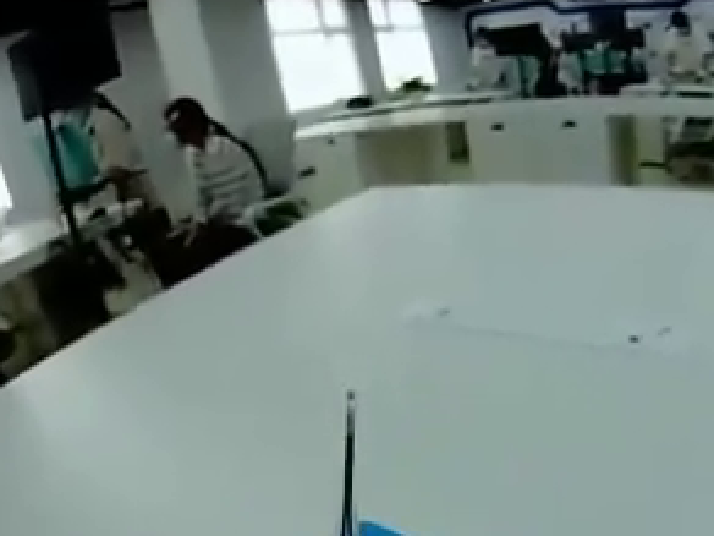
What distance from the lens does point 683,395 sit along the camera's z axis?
0.33 meters

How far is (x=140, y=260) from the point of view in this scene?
237.4 centimetres

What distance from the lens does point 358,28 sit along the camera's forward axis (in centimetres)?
605.6

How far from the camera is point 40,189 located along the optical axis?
3.82 m

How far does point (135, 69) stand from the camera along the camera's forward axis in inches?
167.86

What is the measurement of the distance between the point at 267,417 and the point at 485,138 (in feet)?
8.35

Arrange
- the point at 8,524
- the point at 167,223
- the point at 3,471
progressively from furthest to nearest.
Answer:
the point at 167,223
the point at 3,471
the point at 8,524

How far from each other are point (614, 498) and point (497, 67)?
5900 millimetres

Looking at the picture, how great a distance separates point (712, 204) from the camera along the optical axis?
72.2cm

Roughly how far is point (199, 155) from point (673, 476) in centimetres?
213.4

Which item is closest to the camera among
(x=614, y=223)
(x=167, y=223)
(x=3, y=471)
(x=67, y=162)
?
(x=3, y=471)

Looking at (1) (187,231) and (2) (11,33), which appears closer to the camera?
(1) (187,231)

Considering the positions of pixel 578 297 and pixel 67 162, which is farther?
pixel 67 162

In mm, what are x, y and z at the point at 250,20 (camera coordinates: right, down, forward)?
(-887, -2144, 4022)

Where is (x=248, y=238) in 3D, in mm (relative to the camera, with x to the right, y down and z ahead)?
(-460, -127, 2156)

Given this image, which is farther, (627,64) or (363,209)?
(627,64)

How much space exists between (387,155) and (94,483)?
3.20 metres

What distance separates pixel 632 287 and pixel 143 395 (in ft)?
1.75

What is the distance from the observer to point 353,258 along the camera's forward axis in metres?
0.77

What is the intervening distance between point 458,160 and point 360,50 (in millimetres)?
2863

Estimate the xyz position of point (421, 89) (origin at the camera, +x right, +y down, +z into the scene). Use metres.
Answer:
(0.769, -2.120, 5.830)

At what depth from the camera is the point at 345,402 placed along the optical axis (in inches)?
16.35

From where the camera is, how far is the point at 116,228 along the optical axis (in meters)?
2.15
